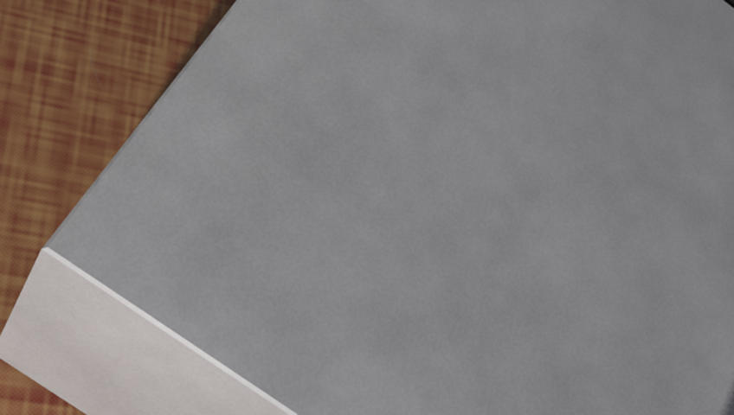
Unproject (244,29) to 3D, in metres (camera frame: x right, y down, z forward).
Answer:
(-0.031, -0.044, 0.282)

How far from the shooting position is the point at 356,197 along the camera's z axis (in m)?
0.276

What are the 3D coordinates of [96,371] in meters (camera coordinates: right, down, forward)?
(-0.067, 0.040, 0.278)

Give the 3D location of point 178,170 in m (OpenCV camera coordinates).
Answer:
(-0.043, -0.008, 0.259)

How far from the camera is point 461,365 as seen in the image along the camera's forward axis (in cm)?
26.9

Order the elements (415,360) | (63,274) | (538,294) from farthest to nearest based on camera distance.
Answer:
(538,294), (415,360), (63,274)

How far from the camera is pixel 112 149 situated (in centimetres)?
34.1

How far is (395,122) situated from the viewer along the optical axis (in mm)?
290

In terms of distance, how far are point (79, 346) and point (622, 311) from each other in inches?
5.46

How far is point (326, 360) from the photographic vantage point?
25.5 centimetres

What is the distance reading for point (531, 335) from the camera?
0.281m

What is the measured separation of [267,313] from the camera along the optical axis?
0.253 metres

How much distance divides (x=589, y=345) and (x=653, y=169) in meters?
0.063

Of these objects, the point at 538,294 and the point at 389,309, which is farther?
the point at 538,294

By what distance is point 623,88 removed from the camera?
33.0 centimetres

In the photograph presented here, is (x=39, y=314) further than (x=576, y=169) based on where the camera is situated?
No

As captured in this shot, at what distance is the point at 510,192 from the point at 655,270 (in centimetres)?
4.7

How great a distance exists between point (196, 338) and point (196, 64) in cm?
6.9

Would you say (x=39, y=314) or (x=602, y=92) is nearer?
(x=39, y=314)

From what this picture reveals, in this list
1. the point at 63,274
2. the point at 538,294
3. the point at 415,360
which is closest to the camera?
the point at 63,274

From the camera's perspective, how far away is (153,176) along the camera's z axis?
10.05 inches

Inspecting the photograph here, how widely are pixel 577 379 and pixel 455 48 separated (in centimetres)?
9.5

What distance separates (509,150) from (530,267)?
0.033 metres
